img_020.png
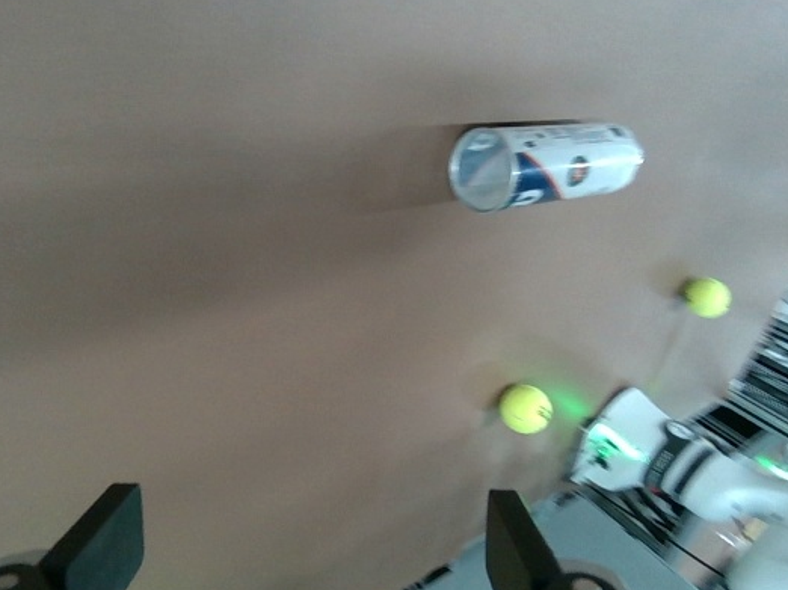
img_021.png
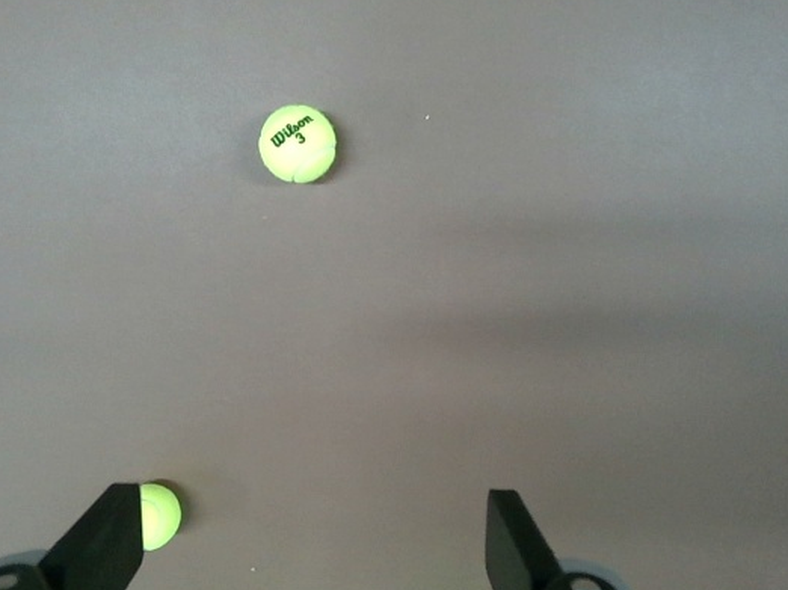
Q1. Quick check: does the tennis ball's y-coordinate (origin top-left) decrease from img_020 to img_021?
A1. yes

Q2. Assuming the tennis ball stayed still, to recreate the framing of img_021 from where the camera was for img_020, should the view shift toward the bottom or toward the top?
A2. toward the bottom

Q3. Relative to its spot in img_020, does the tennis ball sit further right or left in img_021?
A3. left

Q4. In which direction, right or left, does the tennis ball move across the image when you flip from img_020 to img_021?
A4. left

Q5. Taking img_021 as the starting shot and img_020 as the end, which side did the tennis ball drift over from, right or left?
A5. left

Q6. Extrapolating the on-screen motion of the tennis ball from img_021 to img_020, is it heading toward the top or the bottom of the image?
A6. the bottom

